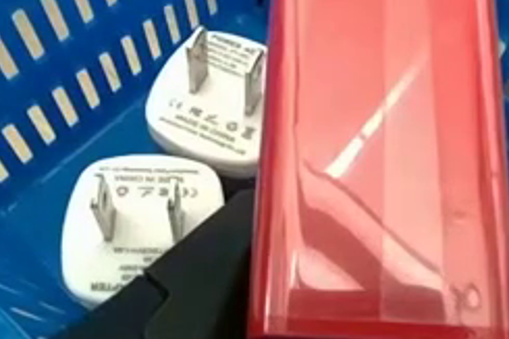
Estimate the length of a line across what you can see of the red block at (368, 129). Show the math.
True size ≈ 2.4 cm
Opposite edges: (265, 127), (503, 132)
Apparent size = sqrt((503 - 265)^2 + (132 - 127)^2) = 238 px
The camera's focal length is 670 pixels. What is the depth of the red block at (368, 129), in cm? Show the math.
Distance = focal length * true size / apparent size = 670 * 2.4 / 238 = 6.8 cm
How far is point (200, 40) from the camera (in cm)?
13.2
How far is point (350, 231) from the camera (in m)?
0.06
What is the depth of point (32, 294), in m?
0.13
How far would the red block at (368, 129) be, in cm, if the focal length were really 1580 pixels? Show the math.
Distance = focal length * true size / apparent size = 1580 * 2.4 / 238 = 15.9 cm
